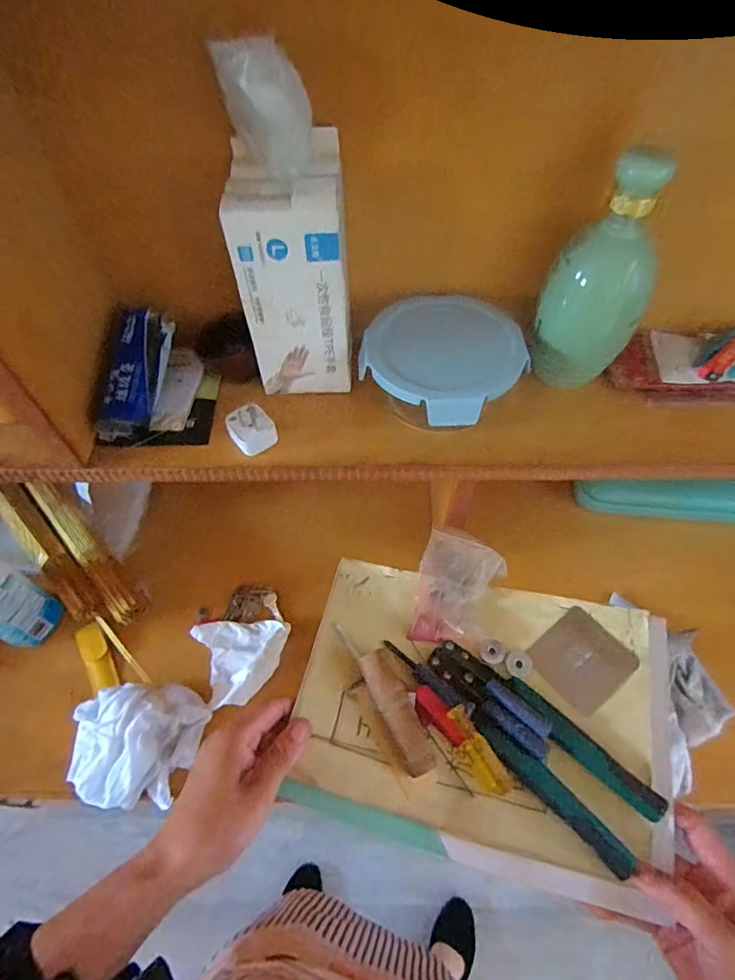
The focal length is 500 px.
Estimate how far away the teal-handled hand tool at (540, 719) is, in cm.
37.5
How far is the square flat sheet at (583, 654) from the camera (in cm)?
40.8
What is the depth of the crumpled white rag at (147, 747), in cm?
51.4
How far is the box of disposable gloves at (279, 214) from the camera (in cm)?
44.2
